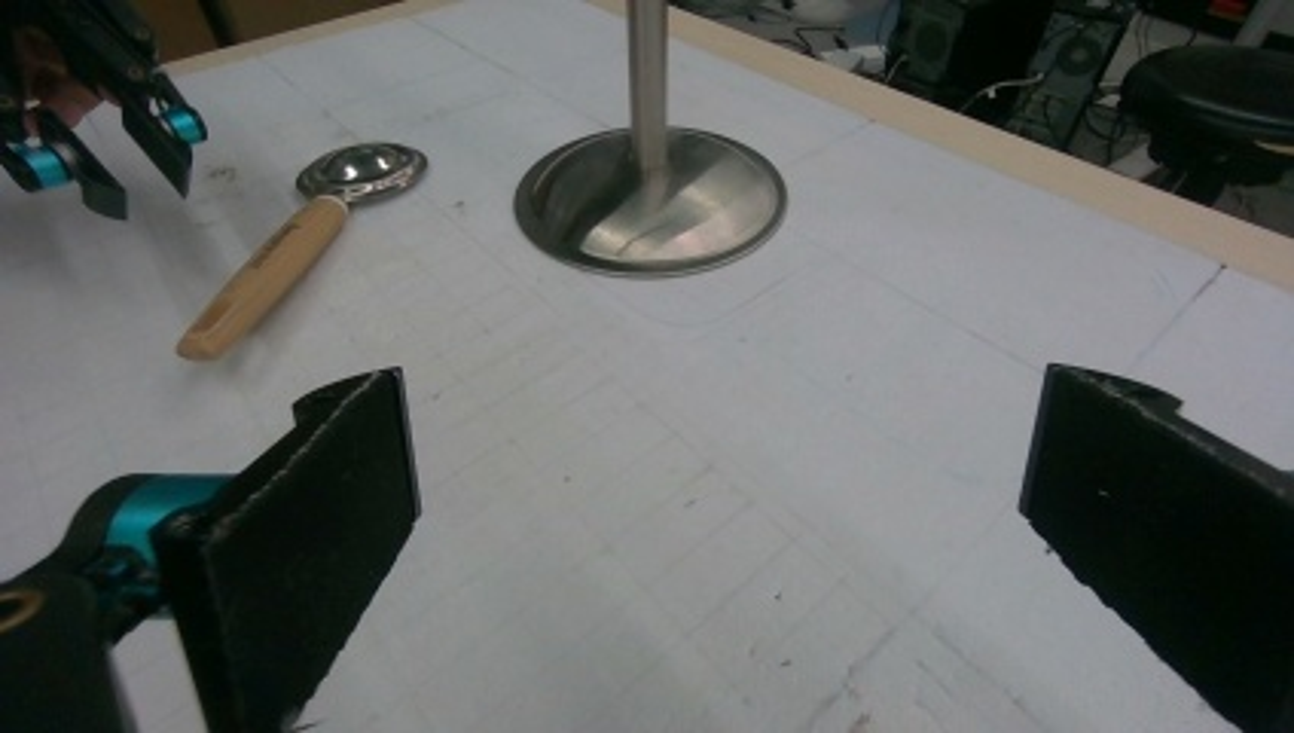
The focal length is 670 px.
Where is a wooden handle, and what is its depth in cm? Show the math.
Position in the image: (267, 276)
Edge pixels: (246, 263), (280, 297)
Size in the image = sqrt((280 - 246)^2 + (297 - 263)^2) = 48 px
Actual size ≈ 2.0 cm
Depth = focal length * actual size / size in the image = 670 * 2.0 / 48 = 27.9 cm
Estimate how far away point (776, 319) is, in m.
0.292
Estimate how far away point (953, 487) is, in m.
0.231
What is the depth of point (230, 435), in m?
0.253
